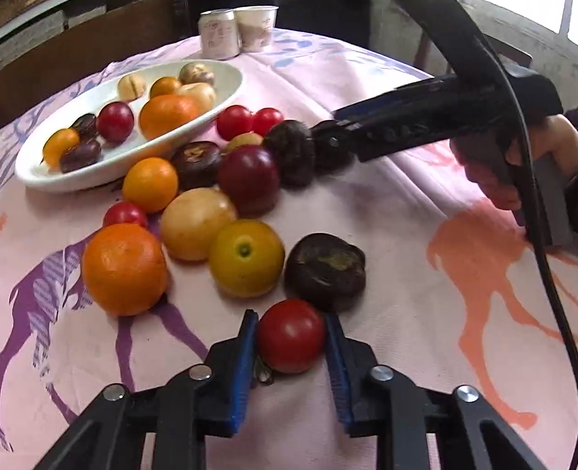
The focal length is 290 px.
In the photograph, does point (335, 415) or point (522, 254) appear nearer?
point (335, 415)

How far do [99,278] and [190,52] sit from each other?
1.697ft

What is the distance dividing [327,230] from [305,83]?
0.772 feet

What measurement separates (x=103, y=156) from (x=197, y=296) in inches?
6.94

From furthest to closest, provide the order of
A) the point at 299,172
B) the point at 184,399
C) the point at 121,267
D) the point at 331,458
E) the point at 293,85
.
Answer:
1. the point at 293,85
2. the point at 299,172
3. the point at 121,267
4. the point at 331,458
5. the point at 184,399

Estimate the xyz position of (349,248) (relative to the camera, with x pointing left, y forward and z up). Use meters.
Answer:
(-0.029, 0.135, -0.006)

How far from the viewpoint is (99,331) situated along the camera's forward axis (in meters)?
0.124

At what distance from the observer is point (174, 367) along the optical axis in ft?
0.376

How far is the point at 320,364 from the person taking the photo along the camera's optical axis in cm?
11.5

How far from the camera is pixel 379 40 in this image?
51.24 inches

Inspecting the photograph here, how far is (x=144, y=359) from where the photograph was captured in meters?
0.116

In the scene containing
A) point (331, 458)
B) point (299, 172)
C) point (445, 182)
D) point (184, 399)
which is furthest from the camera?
point (445, 182)

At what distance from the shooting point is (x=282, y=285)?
142 mm

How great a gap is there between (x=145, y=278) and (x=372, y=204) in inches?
5.50

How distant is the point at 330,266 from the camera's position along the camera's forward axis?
12.5 centimetres

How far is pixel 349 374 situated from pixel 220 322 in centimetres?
7.4

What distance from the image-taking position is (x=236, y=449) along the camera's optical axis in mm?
92

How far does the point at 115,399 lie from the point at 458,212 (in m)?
0.214

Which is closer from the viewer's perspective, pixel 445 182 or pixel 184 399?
pixel 184 399

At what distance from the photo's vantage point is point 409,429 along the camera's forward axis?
51 mm

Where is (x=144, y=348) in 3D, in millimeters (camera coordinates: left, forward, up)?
(71, 120, -55)

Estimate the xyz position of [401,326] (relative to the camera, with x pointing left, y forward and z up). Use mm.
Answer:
(-54, 124, -43)
